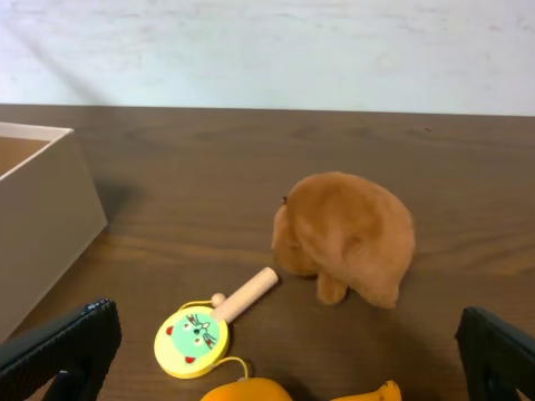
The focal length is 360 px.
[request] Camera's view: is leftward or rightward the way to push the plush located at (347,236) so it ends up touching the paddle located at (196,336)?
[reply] leftward
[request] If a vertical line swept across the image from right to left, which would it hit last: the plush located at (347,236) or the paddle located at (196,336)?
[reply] the paddle
